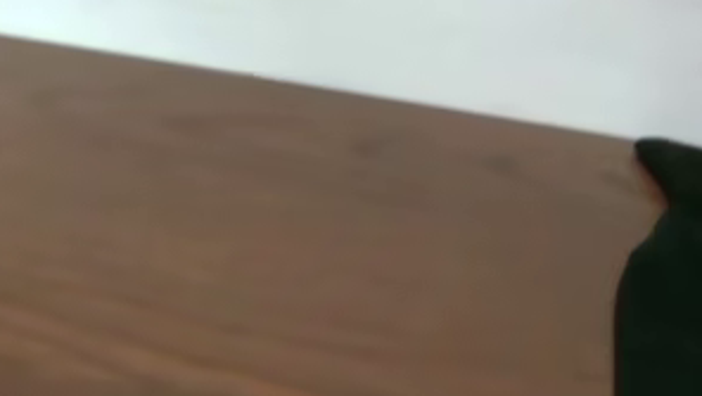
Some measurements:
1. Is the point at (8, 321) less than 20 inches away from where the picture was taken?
yes
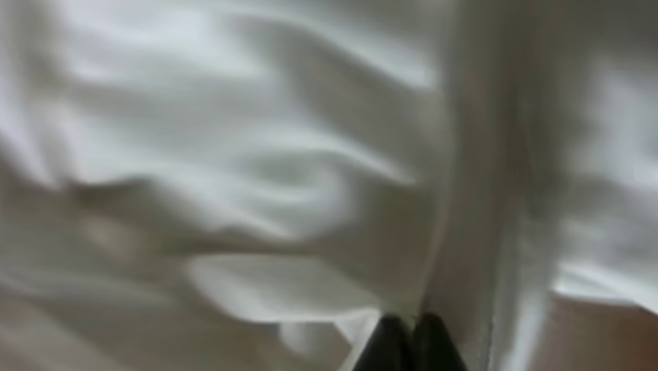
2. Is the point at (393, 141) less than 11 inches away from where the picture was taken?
yes
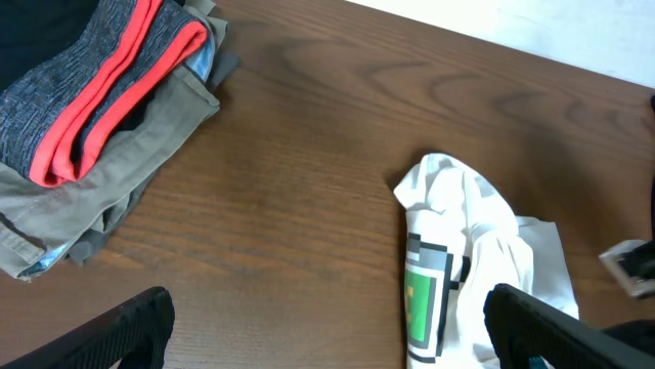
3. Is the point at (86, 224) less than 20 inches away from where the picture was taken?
yes
